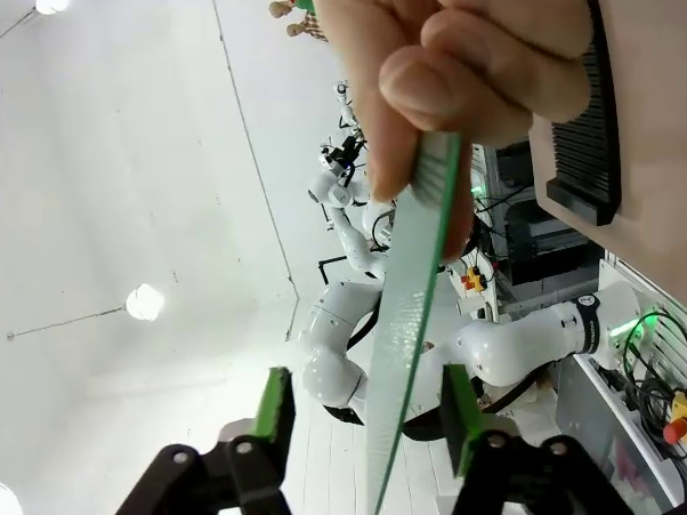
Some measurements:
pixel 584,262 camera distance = 2.214 meters
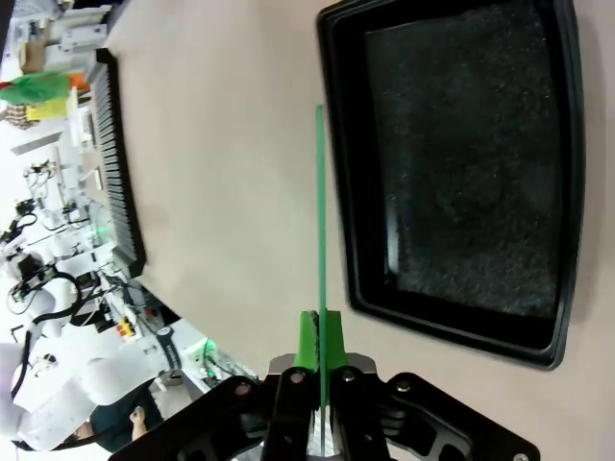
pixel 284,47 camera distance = 0.240 meters
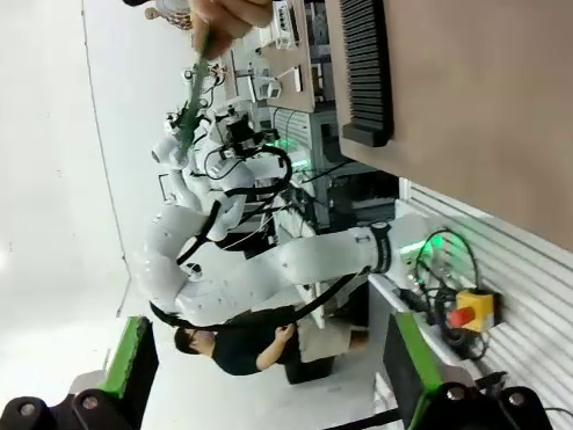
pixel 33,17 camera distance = 4.226 meters
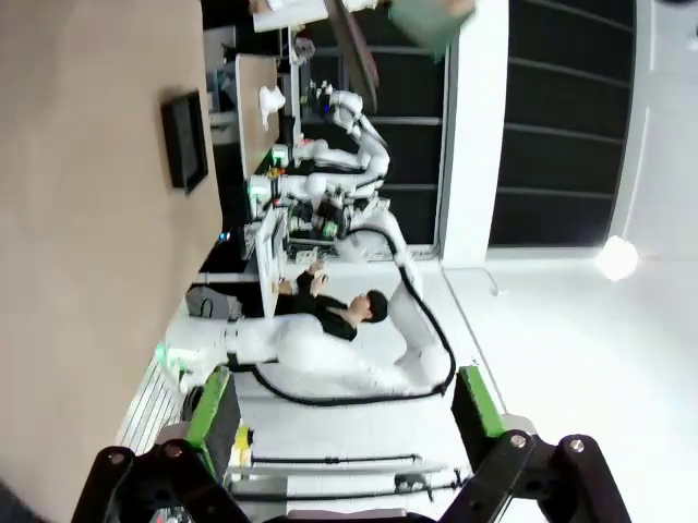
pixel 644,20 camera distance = 3.542 meters
